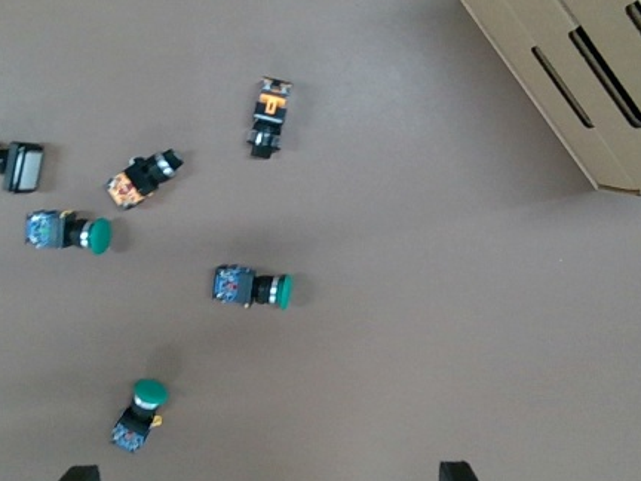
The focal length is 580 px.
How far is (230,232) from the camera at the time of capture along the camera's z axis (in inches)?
23.94

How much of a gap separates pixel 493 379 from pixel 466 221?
7.14 inches

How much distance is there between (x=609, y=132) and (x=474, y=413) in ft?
1.097

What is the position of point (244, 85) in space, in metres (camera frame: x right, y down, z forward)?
(-0.077, -0.156, 0.583)

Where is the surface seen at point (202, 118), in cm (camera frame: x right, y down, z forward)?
(-12.0, -12.4, 58.8)

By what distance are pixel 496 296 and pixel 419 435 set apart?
18.2 cm

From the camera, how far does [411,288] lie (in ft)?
2.035

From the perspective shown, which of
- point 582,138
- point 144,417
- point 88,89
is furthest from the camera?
point 144,417

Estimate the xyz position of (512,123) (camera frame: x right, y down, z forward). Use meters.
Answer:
(0.195, -0.118, 0.591)

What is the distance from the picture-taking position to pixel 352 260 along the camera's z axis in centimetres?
61.5

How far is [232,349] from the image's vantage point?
0.630m

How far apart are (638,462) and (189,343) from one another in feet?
1.752

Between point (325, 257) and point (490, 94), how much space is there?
9.27 inches

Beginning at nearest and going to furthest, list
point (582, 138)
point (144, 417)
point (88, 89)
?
1. point (582, 138)
2. point (88, 89)
3. point (144, 417)

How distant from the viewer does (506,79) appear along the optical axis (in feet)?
1.915

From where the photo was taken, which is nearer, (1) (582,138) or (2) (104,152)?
(1) (582,138)

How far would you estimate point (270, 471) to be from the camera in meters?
0.656

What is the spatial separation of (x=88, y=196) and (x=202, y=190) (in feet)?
0.398

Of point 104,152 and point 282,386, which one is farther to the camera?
point 282,386

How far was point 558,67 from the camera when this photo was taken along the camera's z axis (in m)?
0.485

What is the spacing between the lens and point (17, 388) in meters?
0.637

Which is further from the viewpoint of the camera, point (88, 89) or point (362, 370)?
point (362, 370)

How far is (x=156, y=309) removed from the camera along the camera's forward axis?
0.622 meters
